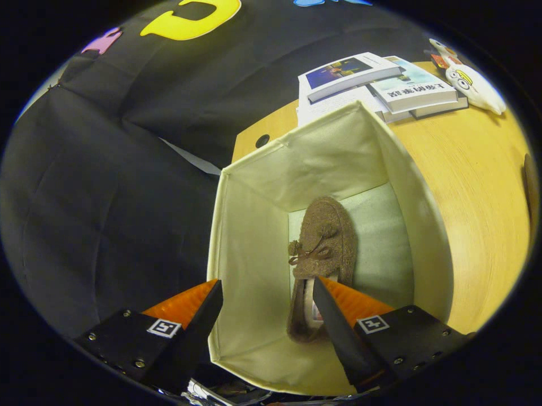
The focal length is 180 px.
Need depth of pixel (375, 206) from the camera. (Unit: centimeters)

Depth: 25.2 cm.

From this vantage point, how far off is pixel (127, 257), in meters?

The camera is 0.489 m from pixel (127, 257).

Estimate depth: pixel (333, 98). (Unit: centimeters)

Close to 30.5 cm.

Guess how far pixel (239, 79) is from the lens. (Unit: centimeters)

I'd say 51.1 cm.

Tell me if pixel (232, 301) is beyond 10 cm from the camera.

Yes

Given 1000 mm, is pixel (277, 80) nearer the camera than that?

Yes

